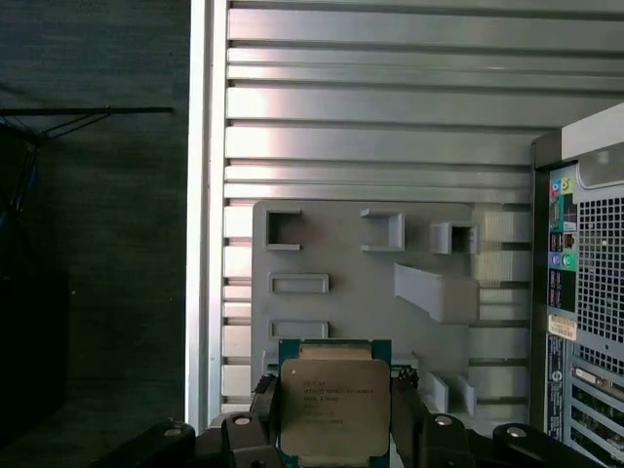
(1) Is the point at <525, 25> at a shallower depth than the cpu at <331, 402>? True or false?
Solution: False
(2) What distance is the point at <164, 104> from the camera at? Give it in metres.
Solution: About 1.217 m
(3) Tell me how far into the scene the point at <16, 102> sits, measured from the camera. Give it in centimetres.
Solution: About 122.3 cm
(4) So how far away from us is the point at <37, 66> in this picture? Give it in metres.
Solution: About 1.224 m
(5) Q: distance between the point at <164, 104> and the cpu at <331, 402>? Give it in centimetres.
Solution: About 126.4 cm
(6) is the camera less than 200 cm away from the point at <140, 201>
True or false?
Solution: True
